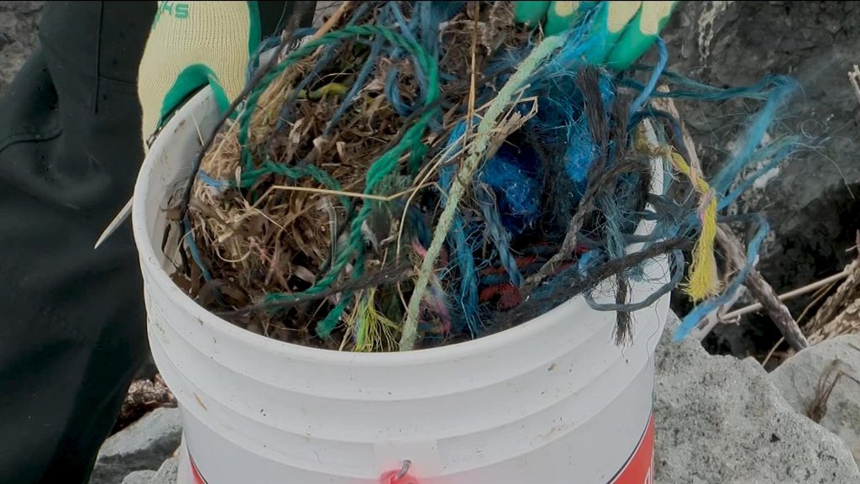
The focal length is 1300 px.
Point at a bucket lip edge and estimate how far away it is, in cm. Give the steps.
Location: (299, 349)
Edge pixels: (136, 241), (665, 263)
Size in the image = √((665 - 136)² + (263 - 241)²) = 529 px
True size ≈ 29.3 cm
Depth = focal length · true size / size in the image = 1300 · 29.3 / 529 = 72.0 cm
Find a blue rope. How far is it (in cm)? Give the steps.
Location: (729, 290)
Edge pixels: (679, 340), (768, 227)
Size in the image = √((768 - 679)² + (340 - 227)²) = 144 px
True size ≈ 8.6 cm
Depth = focal length · true size / size in the image = 1300 · 8.6 / 144 = 77.6 cm
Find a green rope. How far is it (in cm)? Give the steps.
Location: (467, 180)
Edge pixels: (400, 348), (547, 38)
Size in the image = √((547 - 400)² + (348 - 38)²) = 343 px
True size ≈ 19.8 cm
Depth = focal length · true size / size in the image = 1300 · 19.8 / 343 = 75.0 cm
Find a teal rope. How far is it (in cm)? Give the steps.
Location: (373, 170)
Edge pixels: (319, 335), (373, 28)
Size in the image = √((373 - 319)² + (335 - 28)²) = 312 px
True size ≈ 18.8 cm
Depth = focal length · true size / size in the image = 1300 · 18.8 / 312 = 78.3 cm
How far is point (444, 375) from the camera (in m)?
0.71
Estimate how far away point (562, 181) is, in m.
0.79
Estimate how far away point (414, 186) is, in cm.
77.8
